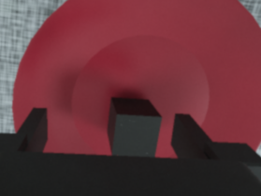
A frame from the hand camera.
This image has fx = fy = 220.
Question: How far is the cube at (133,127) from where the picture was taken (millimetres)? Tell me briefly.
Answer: Somewhere near 193 mm.

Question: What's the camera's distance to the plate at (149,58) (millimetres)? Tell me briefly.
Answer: It's about 214 mm away.

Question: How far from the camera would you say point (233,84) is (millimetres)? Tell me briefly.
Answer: Depth: 235 mm.

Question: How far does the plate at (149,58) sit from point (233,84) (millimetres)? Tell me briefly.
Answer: 87 mm or so.

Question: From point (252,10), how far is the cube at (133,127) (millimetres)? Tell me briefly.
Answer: Roughly 158 mm in a straight line.

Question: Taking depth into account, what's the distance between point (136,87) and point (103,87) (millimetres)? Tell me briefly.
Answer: roughly 33 mm

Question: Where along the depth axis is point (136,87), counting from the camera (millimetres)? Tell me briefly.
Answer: Its depth is about 222 mm.

